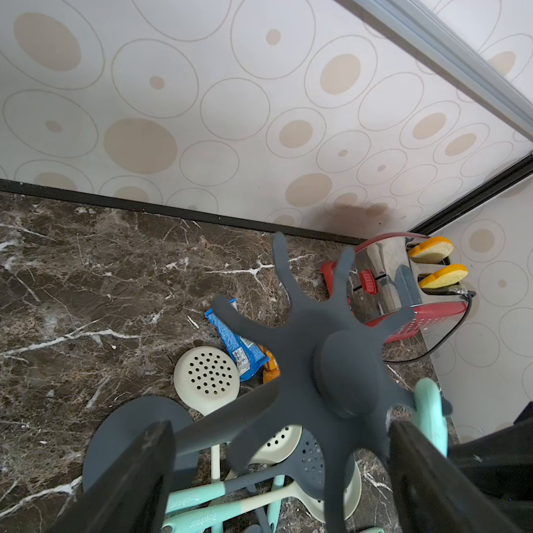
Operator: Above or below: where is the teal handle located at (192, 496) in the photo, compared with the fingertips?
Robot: Below.
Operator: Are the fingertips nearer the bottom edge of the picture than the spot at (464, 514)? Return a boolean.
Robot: False.
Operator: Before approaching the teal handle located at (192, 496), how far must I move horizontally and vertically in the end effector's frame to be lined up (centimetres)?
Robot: 10.8 centimetres left / 32.1 centimetres down.
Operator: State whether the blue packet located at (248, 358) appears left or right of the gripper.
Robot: Left.
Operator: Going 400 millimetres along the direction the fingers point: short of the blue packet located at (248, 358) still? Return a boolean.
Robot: False
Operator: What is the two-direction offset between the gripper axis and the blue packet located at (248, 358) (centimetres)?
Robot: 5.1 centimetres left / 26.6 centimetres down.
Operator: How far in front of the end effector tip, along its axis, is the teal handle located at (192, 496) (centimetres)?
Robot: 14.8 centimetres.
